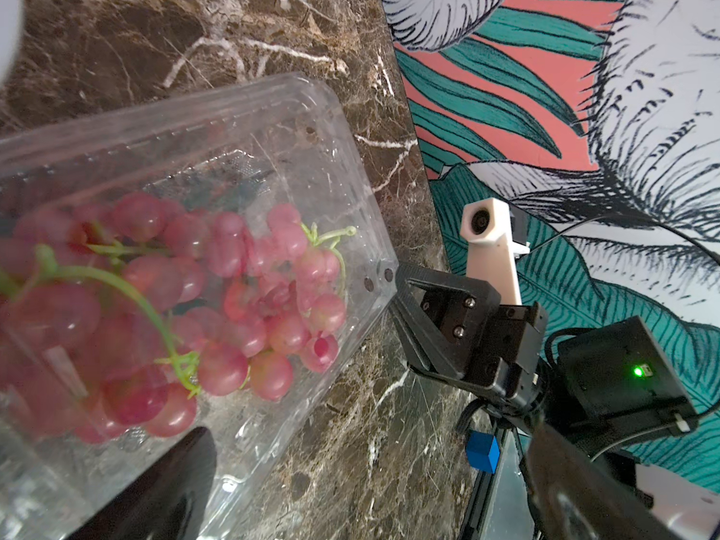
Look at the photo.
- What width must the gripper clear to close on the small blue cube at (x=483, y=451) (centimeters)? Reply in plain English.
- The physical width of the small blue cube at (x=483, y=451) comes out to 4.4 cm.
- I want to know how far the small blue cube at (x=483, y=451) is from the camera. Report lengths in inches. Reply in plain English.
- The small blue cube at (x=483, y=451) appears at a camera distance of 16.0 in.
